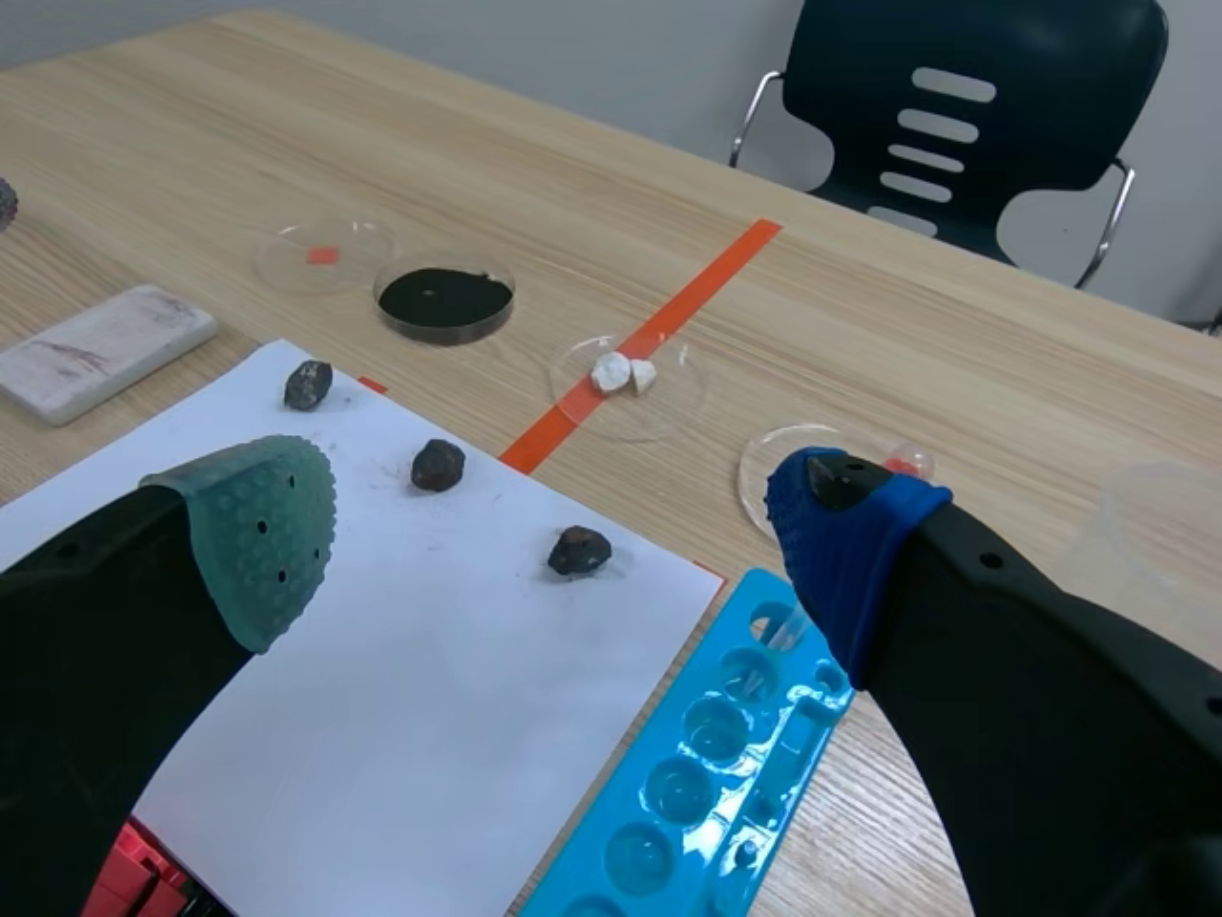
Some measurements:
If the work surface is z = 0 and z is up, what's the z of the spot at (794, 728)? Approximately 0.026 meters
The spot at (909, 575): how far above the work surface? Approximately 0.218 meters
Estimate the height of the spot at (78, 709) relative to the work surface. Approximately 0.216 meters
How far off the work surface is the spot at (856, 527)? Approximately 0.217 meters
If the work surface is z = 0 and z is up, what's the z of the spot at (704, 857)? Approximately 0.034 meters
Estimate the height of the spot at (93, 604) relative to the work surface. Approximately 0.222 meters
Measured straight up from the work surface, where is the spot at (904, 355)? Approximately 0.000 meters
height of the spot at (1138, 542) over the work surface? Approximately 0.000 meters
